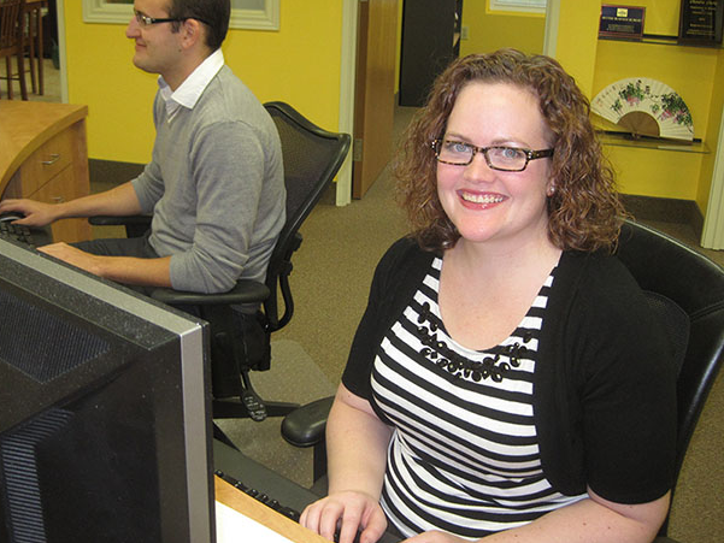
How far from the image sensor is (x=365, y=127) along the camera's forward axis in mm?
4593

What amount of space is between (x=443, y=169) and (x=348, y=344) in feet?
6.38

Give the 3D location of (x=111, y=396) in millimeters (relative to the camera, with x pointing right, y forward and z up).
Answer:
(-165, 580, -83)

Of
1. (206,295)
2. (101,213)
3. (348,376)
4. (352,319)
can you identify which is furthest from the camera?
(352,319)

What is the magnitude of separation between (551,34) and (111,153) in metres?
2.40

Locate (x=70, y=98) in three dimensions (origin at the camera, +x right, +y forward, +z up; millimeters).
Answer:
(-1586, 4745, 943)

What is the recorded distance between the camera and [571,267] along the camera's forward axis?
122 cm

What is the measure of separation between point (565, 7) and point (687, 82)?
0.72 metres

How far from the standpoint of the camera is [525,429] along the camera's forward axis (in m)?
1.18

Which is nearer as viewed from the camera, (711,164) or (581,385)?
(581,385)

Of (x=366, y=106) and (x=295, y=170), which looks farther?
(x=366, y=106)

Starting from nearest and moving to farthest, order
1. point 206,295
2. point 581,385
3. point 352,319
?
point 581,385, point 206,295, point 352,319

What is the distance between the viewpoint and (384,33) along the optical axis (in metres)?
4.79

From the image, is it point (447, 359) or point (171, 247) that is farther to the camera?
point (171, 247)

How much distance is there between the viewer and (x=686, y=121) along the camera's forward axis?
429 centimetres

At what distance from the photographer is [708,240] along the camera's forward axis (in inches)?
164

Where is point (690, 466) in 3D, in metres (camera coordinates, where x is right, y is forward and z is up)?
(0.92, 2.53, -0.55)

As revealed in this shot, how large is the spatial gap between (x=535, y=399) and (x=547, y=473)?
0.11 m

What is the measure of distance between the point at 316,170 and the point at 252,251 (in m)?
0.24

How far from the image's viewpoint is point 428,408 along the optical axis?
125 cm

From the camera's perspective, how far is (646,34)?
13.9 ft

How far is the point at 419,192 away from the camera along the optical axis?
4.55ft
